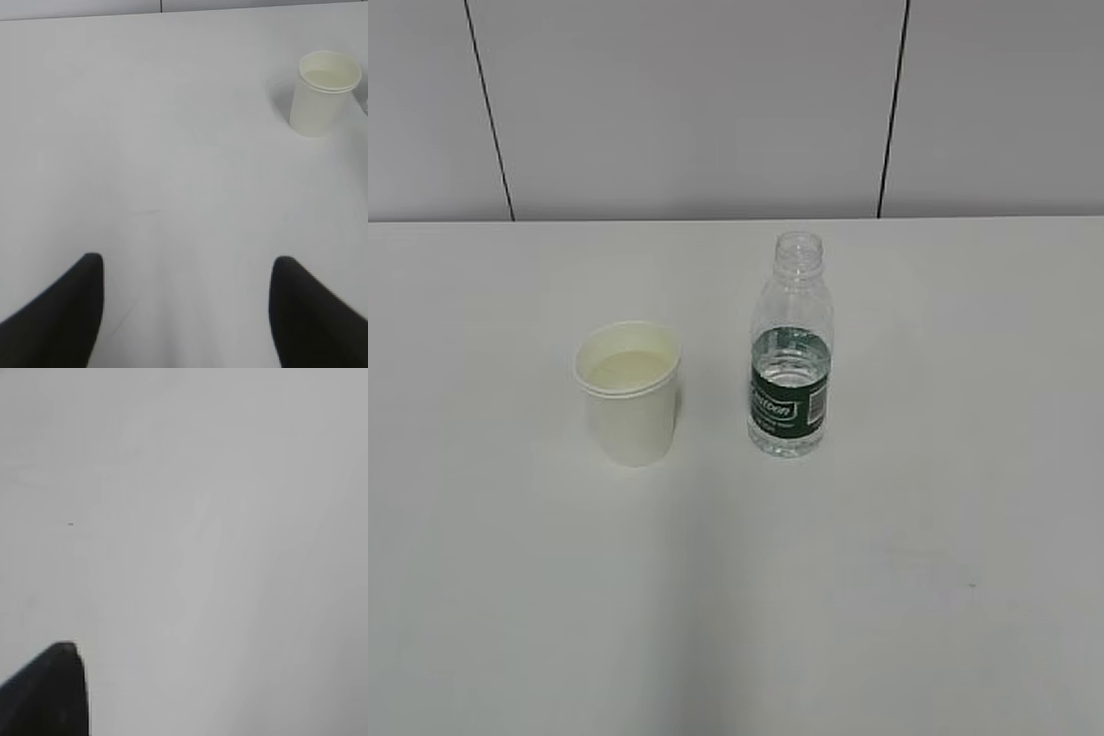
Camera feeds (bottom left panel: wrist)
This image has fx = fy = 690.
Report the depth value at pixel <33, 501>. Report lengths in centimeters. 42.4 cm
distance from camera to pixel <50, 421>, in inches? 18.2 in
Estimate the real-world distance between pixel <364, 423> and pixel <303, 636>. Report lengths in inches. 6.3 in
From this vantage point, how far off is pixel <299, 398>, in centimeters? 45.7 cm
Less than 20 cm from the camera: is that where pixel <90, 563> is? no
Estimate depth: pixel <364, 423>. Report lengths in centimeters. 43.9 cm
